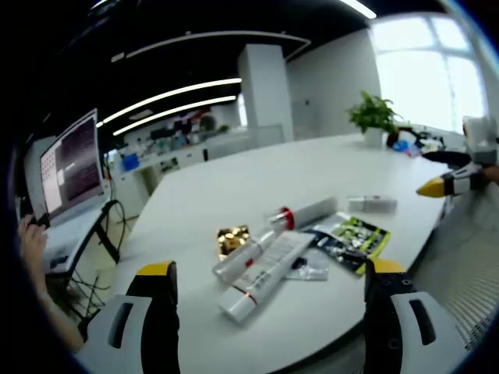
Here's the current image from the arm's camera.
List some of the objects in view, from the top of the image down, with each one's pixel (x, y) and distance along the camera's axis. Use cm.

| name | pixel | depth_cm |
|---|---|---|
| green potted plant | [374, 116] | 75.2 |
| blue box | [130, 162] | 197.7 |
| gold foil packet | [228, 239] | 28.4 |
| white squeeze tube | [238, 260] | 22.5 |
| clear plastic packet | [313, 264] | 22.4 |
| white squeeze tube | [261, 278] | 18.7 |

